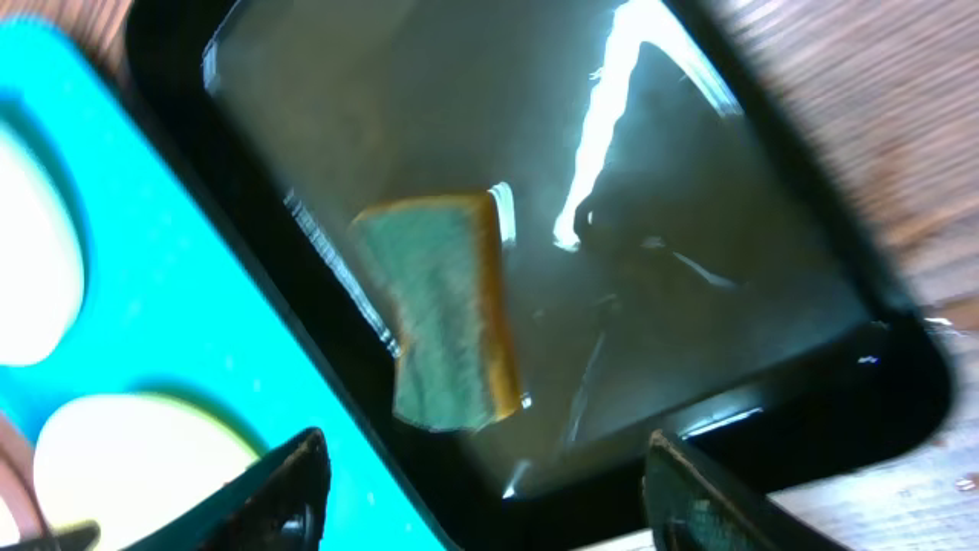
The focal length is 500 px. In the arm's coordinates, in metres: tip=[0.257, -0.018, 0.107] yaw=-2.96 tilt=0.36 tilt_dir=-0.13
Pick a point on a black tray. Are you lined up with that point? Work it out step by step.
Black tray: at (854, 398)
Going straight down, the gripper lands at: (584, 277)
Gap right in the image ≈ 0.094 m
Gap up in the image ≈ -0.027 m
Image right, in the arm's axes = (cos(yaw), sin(yaw)) = (cos(-2.96), sin(-2.96)) = (-0.984, -0.181)
Image up, in the arm's axes = (-sin(yaw), cos(yaw)) = (0.181, -0.984)
Move = gap right · image right + gap up · image up = 0.094 · (-0.984, -0.181) + (-0.027) · (0.181, -0.984) = (-0.097, 0.010) m
New position = tip + move = (0.257, -0.018) + (-0.097, 0.010) = (0.160, -0.008) m
Distance to move = √((-0.097)² + 0.010²) = 0.098 m
Lined up (within 0.02 m)? 0.098 ≥ 0.02, so no
